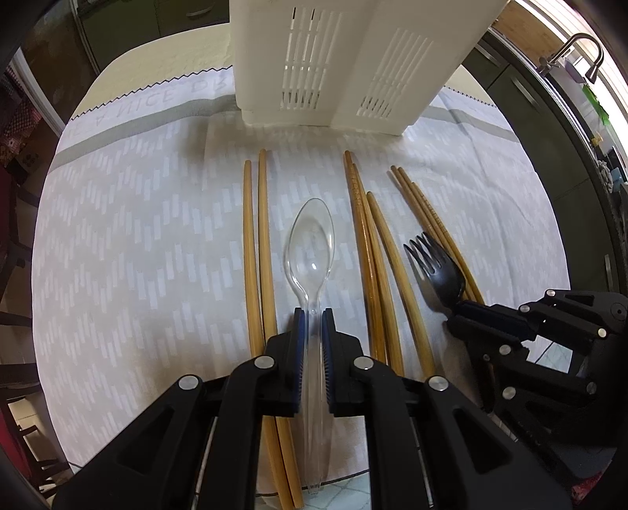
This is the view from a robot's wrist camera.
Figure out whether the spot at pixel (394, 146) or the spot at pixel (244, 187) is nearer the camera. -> That's the spot at pixel (244, 187).
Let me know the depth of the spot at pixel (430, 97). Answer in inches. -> Approximately 5.0 inches.
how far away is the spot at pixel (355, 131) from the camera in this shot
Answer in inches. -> About 6.6 inches.
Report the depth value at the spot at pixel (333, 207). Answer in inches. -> Roughly 5.9 inches from the viewpoint.
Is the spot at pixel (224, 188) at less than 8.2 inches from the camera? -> yes
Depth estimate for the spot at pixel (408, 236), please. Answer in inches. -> I'd estimate 6.1 inches.
